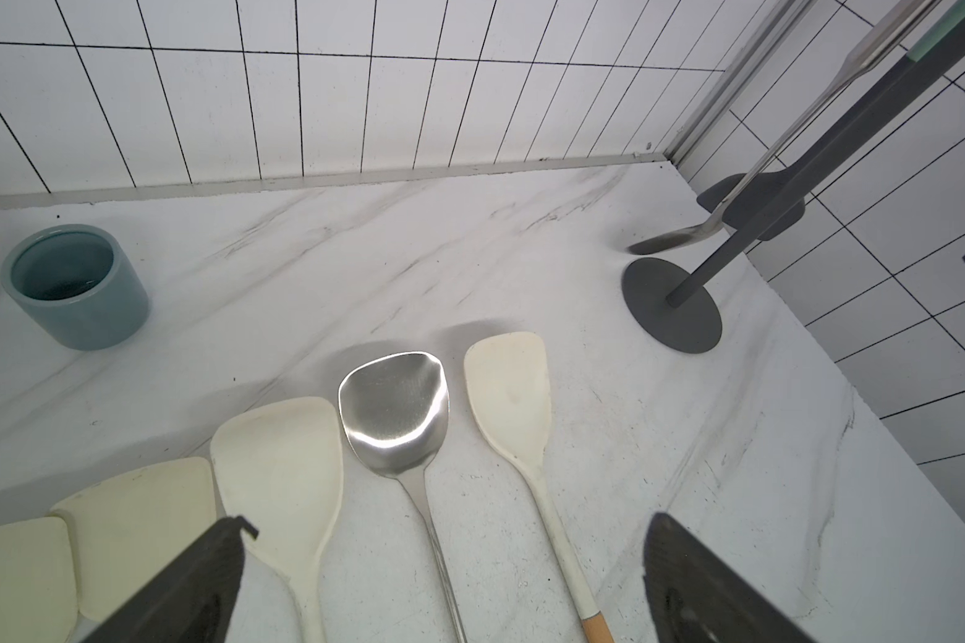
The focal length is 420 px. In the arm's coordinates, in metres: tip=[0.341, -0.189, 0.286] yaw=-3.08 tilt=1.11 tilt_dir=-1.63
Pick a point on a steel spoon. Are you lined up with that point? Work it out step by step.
Steel spoon: pixel (392, 396)
Going straight down, the gripper lands at: (340, 592)
Error right in the picture ≈ 0.027 m
Error up in the picture ≈ 0.133 m
Picture right, in the arm's axes = (cos(yaw), sin(yaw)) = (cos(-3.08), sin(-3.08)) = (-0.998, -0.062)
Picture up, in the arm's axes = (-sin(yaw), cos(yaw)) = (0.062, -0.998)
Move = error right × picture right + error up × picture up = 0.027 × (-0.998, -0.062) + 0.133 × (0.062, -0.998) = (-0.019, -0.134) m
Goal = tip + move = (0.341, -0.189) + (-0.019, -0.134) = (0.322, -0.323) m
Distance to move = √((-0.019)² + (-0.134)²) = 0.135 m
Lined up (within 0.02 m)? 0.135 ≥ 0.02, so no
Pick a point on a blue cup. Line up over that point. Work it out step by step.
Blue cup: pixel (70, 277)
Going straight down, the gripper lands at: (340, 592)
Error right in the picture ≈ -0.254 m
Error up in the picture ≈ 0.206 m
Picture right, in the arm's axes = (cos(yaw), sin(yaw)) = (cos(-3.08), sin(-3.08)) = (-0.998, -0.062)
Picture up, in the arm's axes = (-sin(yaw), cos(yaw)) = (0.062, -0.998)
Move = error right × picture right + error up × picture up = -0.254 × (-0.998, -0.062) + 0.206 × (0.062, -0.998) = (0.266, -0.190) m
Goal = tip + move = (0.341, -0.189) + (0.266, -0.190) = (0.607, -0.379) m
Distance to move = √(0.266² + (-0.190)²) = 0.327 m
Lined up already (within 0.02 m)? 0.327 ≥ 0.02, so no
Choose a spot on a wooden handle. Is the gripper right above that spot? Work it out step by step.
Wooden handle: pixel (598, 633)
Going straight down, the gripper lands at: (340, 592)
Error right in the picture ≈ 0.199 m
Error up in the picture ≈ -0.023 m
Picture right, in the arm's axes = (cos(yaw), sin(yaw)) = (cos(-3.08), sin(-3.08)) = (-0.998, -0.062)
Picture up, in the arm's axes = (-sin(yaw), cos(yaw)) = (0.062, -0.998)
Move = error right × picture right + error up × picture up = 0.199 × (-0.998, -0.062) + (-0.023) × (0.062, -0.998) = (-0.200, 0.011) m
Goal = tip + move = (0.341, -0.189) + (-0.200, 0.011) = (0.141, -0.178) m
Distance to move = √((-0.200)² + 0.011²) = 0.200 m
Lined up (within 0.02 m)? 0.200 ≥ 0.02, so no
